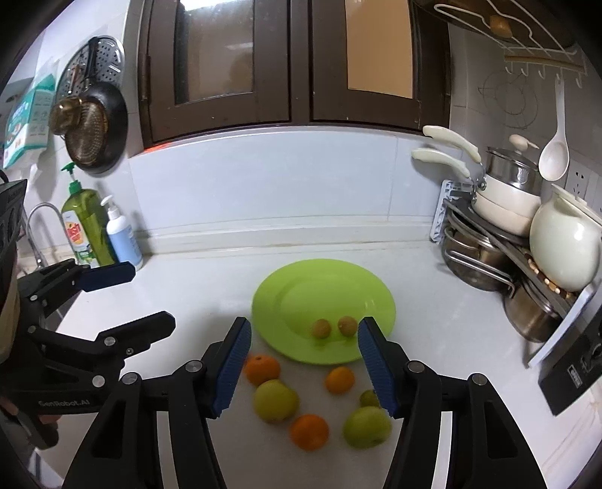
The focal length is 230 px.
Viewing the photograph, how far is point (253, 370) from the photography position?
241 millimetres

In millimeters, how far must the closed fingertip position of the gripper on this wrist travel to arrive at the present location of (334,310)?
236

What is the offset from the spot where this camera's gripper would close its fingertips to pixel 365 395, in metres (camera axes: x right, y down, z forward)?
(0.068, 0.119, 0.094)

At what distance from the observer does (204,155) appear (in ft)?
1.32

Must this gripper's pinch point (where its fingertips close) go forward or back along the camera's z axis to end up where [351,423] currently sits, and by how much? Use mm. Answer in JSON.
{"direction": "forward", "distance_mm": 54}

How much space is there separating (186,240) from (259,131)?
295mm

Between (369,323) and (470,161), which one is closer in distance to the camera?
(369,323)

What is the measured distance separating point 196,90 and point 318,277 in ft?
1.64

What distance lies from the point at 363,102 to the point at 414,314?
44.8cm

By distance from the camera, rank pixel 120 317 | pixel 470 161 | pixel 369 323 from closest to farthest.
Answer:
pixel 369 323 < pixel 120 317 < pixel 470 161

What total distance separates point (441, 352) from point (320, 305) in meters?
0.21

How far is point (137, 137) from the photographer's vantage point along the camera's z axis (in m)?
0.39

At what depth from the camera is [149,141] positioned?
415mm

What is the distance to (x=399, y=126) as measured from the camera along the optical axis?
449 mm

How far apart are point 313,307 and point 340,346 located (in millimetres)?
87

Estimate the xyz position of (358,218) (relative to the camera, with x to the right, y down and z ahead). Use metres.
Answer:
(0.122, -0.091, 0.512)

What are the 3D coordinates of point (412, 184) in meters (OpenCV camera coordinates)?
(0.245, -0.170, 0.467)

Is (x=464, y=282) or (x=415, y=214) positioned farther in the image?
(x=415, y=214)

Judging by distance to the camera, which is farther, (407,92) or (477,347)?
(407,92)

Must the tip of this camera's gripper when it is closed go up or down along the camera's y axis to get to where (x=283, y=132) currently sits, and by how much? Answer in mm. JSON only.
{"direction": "up", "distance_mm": 278}

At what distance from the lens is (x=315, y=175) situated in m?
0.45

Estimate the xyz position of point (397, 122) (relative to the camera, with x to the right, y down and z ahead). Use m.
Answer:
(0.219, -0.320, 0.443)

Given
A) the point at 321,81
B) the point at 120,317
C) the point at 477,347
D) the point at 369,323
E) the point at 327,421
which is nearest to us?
the point at 369,323

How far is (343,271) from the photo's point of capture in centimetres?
41.9

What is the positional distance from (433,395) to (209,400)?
7.4 centimetres

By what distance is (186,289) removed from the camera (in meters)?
0.40

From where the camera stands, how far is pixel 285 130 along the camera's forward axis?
0.40m
